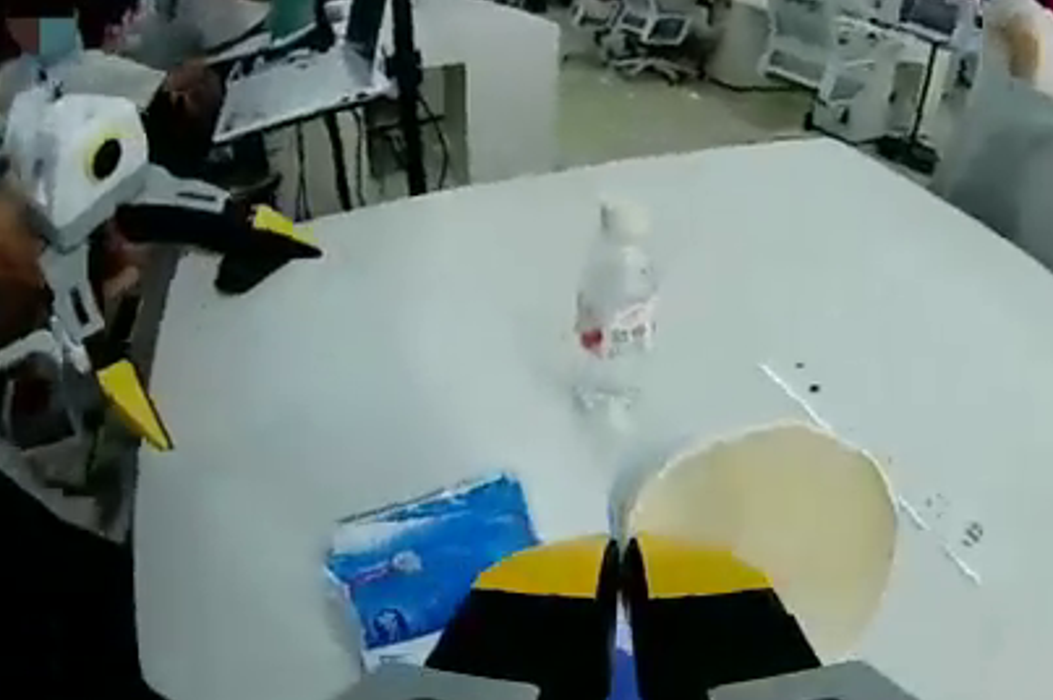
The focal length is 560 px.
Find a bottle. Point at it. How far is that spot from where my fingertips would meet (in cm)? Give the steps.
Where the fingertips would meet: pixel (654, 517), depth ≈ 12.8 cm
Bottle: pixel (620, 286), depth ≈ 38.2 cm
Ahead = object depth − fingertip depth = 38.2 − 12.8 = 25.4 cm
Right of the fingertips ≈ -0.3 cm
Down from the fingertips ≈ -5.9 cm
Distance = √(ahead² + right² + down²) = √(25.4² + (-0.3)² + (-5.9)²) = 26.1 cm
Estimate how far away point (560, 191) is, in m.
0.778
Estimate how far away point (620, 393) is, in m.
0.429
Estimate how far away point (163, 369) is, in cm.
42.9
